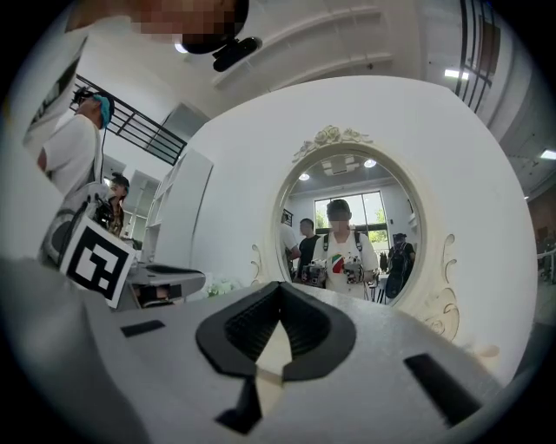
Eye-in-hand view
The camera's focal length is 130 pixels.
[request] Camera distance of the surface at (295, 104)? I need it in inches. Tell me briefly.
[reply] Approximately 26.4 inches.
[request] Camera distance of the surface at (284, 252)? I need it in inches. Tell me briefly.
[reply] Approximately 17.5 inches.
[request] Camera distance of the surface at (240, 117)? I need it in inches. Tell me briefly.
[reply] Approximately 44.0 inches.
[request] Camera distance of the surface at (313, 121)? I need it in inches. Tell me briefly.
[reply] Approximately 21.4 inches.
